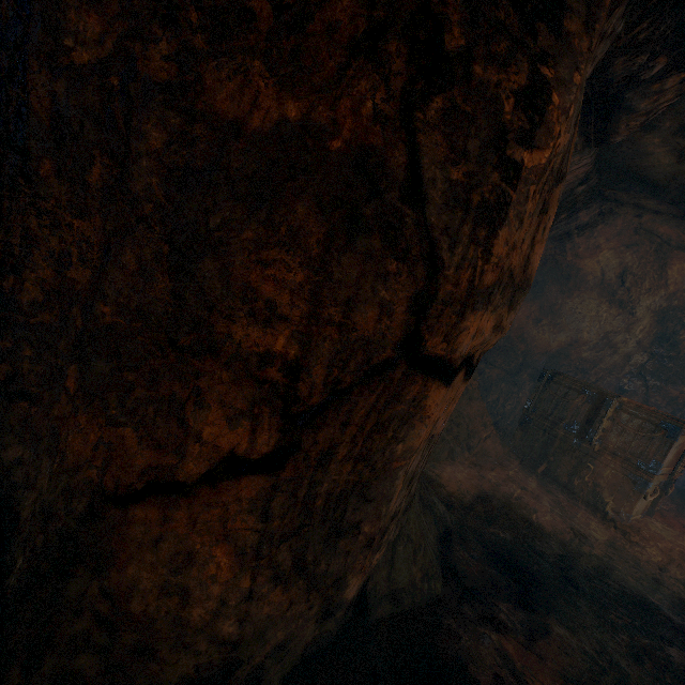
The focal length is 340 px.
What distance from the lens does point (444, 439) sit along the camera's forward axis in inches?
197

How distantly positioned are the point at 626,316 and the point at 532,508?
24.5ft

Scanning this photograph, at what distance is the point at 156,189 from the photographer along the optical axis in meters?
1.41

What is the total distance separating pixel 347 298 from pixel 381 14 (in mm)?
970

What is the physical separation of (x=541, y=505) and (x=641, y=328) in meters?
7.73

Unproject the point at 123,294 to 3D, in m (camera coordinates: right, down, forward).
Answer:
(-0.94, -0.21, 1.48)

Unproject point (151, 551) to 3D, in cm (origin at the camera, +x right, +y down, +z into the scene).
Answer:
(-67, 73, 120)

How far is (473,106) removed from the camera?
1.21 m

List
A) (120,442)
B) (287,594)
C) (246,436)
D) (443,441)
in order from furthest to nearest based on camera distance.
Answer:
(443,441) → (287,594) → (120,442) → (246,436)

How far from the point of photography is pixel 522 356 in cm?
915

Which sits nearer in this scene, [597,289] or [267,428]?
[267,428]

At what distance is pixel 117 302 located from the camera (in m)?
1.49

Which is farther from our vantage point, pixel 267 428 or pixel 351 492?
pixel 351 492

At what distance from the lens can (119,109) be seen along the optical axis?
1.41 meters

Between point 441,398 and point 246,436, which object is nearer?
point 246,436

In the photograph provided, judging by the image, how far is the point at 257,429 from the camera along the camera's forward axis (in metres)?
1.25

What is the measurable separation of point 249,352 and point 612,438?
21.5ft

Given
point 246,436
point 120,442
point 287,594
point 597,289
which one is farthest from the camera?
point 597,289

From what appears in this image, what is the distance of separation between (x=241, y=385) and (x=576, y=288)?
10069mm

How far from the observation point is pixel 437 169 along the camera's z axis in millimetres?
1213

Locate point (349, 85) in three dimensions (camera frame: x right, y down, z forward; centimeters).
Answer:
(2, -89, 119)

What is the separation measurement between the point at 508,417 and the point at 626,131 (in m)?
7.10

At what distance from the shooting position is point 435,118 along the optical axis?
1188 millimetres
